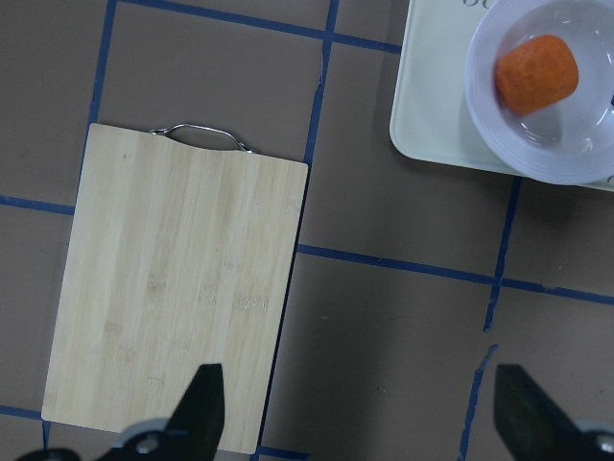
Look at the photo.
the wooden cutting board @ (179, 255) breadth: 0.242 m
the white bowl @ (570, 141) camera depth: 0.508 m
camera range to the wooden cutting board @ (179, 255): 0.492 m
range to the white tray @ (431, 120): 0.501 m
